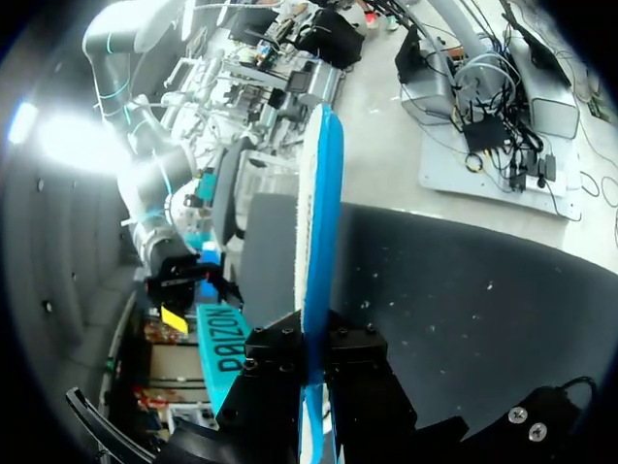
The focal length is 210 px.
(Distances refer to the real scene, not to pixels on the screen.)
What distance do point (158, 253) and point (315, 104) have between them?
184.0cm

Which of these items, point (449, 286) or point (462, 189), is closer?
point (449, 286)

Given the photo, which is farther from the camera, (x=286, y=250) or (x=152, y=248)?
(x=286, y=250)

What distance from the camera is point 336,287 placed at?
26.7cm

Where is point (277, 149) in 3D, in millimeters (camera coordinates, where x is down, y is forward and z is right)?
(-1110, 2607, -423)

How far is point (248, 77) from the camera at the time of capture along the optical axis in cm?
151.1

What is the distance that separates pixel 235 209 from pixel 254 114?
2.356m

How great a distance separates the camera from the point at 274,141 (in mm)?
2809

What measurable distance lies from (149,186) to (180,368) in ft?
12.769

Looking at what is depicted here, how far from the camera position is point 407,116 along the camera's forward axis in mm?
969

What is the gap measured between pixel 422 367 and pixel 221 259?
1.376 m

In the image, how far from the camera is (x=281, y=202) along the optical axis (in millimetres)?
462

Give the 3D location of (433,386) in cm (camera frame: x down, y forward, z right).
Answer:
(14.6, 12.5, 11.7)

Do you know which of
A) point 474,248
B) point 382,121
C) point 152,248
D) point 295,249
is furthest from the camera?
point 382,121

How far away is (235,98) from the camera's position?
9.486ft

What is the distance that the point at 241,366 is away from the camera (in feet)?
1.270

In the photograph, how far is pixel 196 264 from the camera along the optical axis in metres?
0.295

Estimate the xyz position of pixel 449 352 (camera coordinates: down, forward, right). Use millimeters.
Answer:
(106, 125, 123)

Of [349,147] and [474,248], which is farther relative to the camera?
[349,147]

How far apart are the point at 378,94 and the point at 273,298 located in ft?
4.843

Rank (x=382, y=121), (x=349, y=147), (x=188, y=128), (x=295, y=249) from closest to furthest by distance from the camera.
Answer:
1. (x=295, y=249)
2. (x=382, y=121)
3. (x=349, y=147)
4. (x=188, y=128)

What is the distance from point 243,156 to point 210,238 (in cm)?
101.2

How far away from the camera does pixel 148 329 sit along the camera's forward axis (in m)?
2.758
